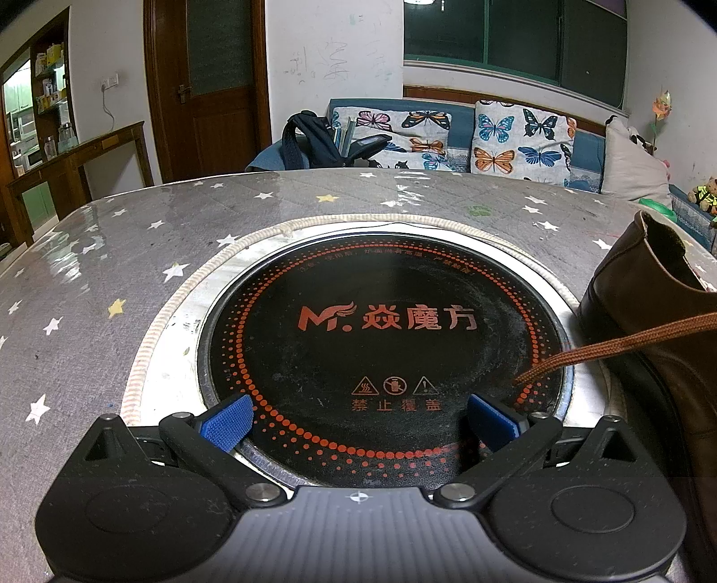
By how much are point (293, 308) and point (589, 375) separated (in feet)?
0.616

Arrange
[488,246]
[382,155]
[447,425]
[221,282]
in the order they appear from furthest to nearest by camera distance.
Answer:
[382,155], [488,246], [221,282], [447,425]

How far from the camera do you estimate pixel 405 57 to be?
6.095 feet

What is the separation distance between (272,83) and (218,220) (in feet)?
5.748

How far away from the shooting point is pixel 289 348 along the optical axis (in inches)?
7.15

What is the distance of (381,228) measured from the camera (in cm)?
29.4

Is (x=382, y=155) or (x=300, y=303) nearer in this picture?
(x=300, y=303)

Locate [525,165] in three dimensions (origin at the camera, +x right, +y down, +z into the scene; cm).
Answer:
(84.9, -76.6, 141.6)

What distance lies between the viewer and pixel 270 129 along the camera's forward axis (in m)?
1.693

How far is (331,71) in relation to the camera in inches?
58.13

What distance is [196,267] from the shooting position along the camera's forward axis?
0.249 metres

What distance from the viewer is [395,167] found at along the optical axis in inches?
56.20

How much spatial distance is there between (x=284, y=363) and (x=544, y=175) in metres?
1.764

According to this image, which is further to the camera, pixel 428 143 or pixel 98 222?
pixel 428 143

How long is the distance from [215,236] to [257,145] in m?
1.982

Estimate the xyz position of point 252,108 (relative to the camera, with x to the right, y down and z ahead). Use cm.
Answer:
(-69.2, -133.6, 176.8)

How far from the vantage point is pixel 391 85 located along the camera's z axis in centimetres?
152.7

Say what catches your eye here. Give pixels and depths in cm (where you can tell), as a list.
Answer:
- tabletop [112, 251]: 28.3 cm
- brown shoe [645, 296]
- round black cooktop [381, 341]: 18.6 cm
